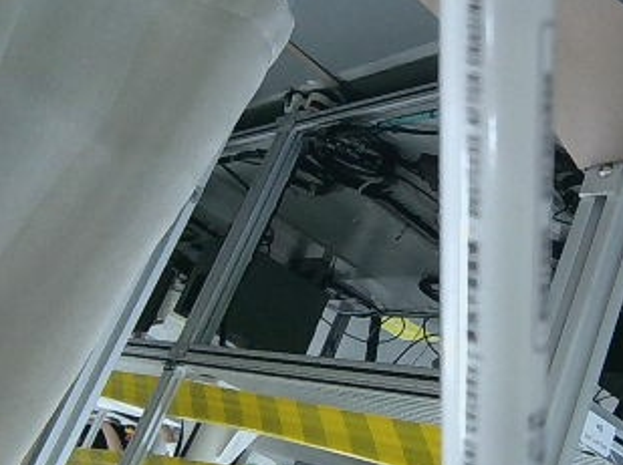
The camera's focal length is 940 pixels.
the spot at pixel (333, 417) or the spot at pixel (168, 399) nearer camera	The spot at pixel (333, 417)
Euclidean the spot at pixel (490, 137)–the spot at pixel (33, 164)	89 cm
camera-to-spot at pixel (490, 137) distance	11 cm
the spot at pixel (200, 405) vs the spot at pixel (19, 377) closest	The spot at pixel (19, 377)
sensor-to-spot at pixel (33, 164) distance	95 cm
Euclidean the spot at pixel (168, 399)–the spot at pixel (19, 377)	125 cm
camera depth of the spot at pixel (113, 232)	95 cm
direct distance the spot at pixel (333, 417)–the spot at pixel (113, 232)	88 cm
